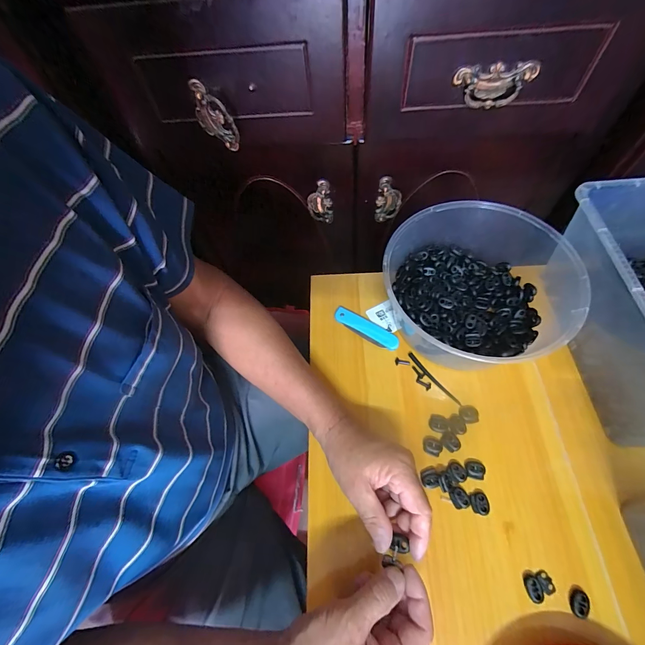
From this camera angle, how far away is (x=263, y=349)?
38.1 centimetres

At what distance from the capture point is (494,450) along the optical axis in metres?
0.376

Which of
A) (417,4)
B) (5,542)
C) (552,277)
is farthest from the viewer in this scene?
(552,277)

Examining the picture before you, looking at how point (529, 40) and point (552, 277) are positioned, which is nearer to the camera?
point (529, 40)

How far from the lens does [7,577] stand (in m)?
0.186

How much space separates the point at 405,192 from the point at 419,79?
166mm

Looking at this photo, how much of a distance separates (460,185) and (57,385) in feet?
1.803

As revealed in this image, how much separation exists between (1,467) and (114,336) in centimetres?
9.9

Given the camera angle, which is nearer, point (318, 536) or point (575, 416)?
point (318, 536)

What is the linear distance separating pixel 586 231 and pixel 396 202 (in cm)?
26.0

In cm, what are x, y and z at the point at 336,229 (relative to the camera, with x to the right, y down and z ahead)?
(2.7, -17.8, 61.6)

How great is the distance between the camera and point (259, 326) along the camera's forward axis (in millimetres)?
387

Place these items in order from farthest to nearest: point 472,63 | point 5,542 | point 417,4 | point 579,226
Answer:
1. point 579,226
2. point 472,63
3. point 417,4
4. point 5,542

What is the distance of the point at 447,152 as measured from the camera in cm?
44.7

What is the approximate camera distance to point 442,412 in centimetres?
40.3

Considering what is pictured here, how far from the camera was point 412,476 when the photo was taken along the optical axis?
0.304 meters

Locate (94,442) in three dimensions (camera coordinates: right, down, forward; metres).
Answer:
(-0.158, 0.083, 0.223)

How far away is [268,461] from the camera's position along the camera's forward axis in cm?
52.6

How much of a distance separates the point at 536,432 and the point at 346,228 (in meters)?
0.435

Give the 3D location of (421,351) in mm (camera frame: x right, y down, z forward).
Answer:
(135, 40, 439)

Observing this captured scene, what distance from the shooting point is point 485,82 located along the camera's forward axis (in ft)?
1.194

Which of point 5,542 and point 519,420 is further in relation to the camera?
point 519,420

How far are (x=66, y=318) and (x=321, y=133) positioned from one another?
379 mm
